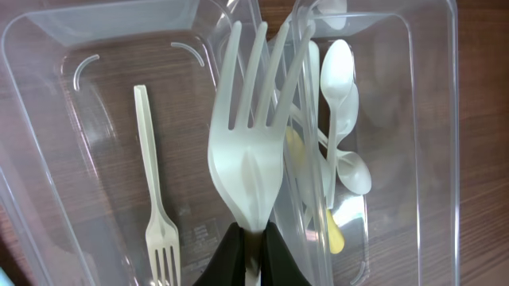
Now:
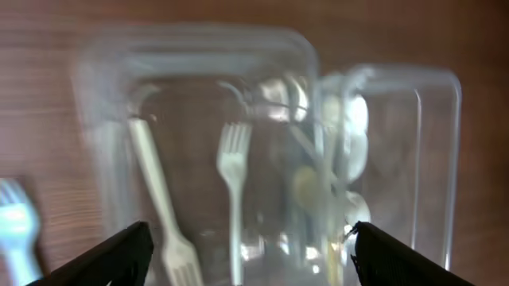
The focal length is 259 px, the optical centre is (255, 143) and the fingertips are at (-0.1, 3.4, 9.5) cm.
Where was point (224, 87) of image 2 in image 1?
[178, 48]
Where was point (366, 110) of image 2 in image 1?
[351, 56]
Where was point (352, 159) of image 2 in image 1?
[340, 113]
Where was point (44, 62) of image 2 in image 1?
out of view
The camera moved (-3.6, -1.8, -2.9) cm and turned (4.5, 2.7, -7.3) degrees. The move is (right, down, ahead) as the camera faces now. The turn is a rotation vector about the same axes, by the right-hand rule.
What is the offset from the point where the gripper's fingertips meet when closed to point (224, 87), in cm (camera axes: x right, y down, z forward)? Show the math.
Match in image 1: (178, 48)
Lens distortion: small
Without the rotation = (178, 48) rotated by (-4.5, -2.7, 7.3) degrees = (178, 60)
Disparity in x = 178 - 224 = -46 px
Pixels from centre = 178 - 255 = -77 px
Depth = (focal length * move right - pixels from centre * move ahead) / disparity = (259 * (-3.6) - (-77) * (-2.9)) / (-46) = (-932.4 - 223.3) / (-46) = -1155.7 / (-46) = 25.1 cm
Right of the camera = (x - centre x) * depth / focal length = (224 - 255) * 25.1 / 259 = -3.0 cm
Down from the camera = (y - centre y) * depth / focal length = (87 - 143) * 25.1 / 259 = -5.4 cm
Offset = (right, down, depth) - fingertips = (-3.0, -5.4, 25.1) - (-0.1, 3.4, 9.5) = (-2.9, -8.8, 15.6) cm
Between the fingers? no
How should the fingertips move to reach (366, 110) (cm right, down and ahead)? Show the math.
Match in image 1: (351, 56)
Lens distortion: small
Without the rotation = (351, 56) rotated by (-4.5, -2.7, 7.3) degrees = (344, 91)
Disparity in x = 344 - 366 = -22 px
Pixels from centre = 344 - 255 = 89 px
Depth = (focal length * move right - pixels from centre * move ahead) / disparity = (259 * (-3.6) - 89 * (-2.9)) / (-22) = (-932.4 - (-258.1)) / (-22) = -674.3 / (-22) = 30.6 cm
Right of the camera = (x - centre x) * depth / focal length = (366 - 255) * 30.6 / 259 = 13.1 cm
Down from the camera = (y - centre y) * depth / focal length = (110 - 143) * 30.6 / 259 = -3.9 cm
Offset = (right, down, depth) - fingertips = (13.1, -3.9, 30.6) - (-0.1, 3.4, 9.5) = (13.2, -7.3, 21.1) cm
Between the fingers? no
